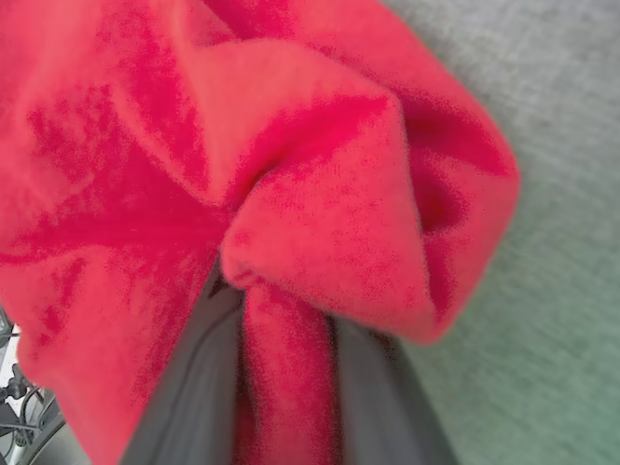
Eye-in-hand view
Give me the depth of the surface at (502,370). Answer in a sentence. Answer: It's about 8.9 cm away.
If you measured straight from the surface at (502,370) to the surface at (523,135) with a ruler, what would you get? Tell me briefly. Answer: roughly 4.4 cm
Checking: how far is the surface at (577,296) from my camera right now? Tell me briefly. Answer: About 8.0 cm.
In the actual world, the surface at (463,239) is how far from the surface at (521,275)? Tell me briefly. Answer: Straight line: 1.4 cm.
